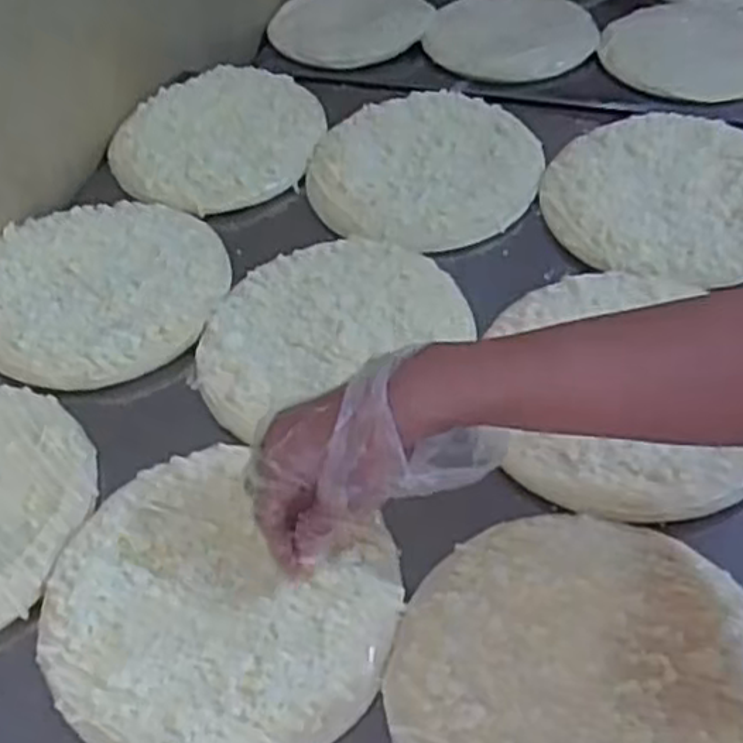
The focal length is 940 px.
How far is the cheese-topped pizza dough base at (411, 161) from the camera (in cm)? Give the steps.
Edge pixels: (305, 171), (544, 171)
True size ≈ 20.7 cm
Size in the image = 544 − 305 = 239 px
Depth = focal length × true size ÷ size in the image = 940 × 20.7 ÷ 239 = 81.4 cm
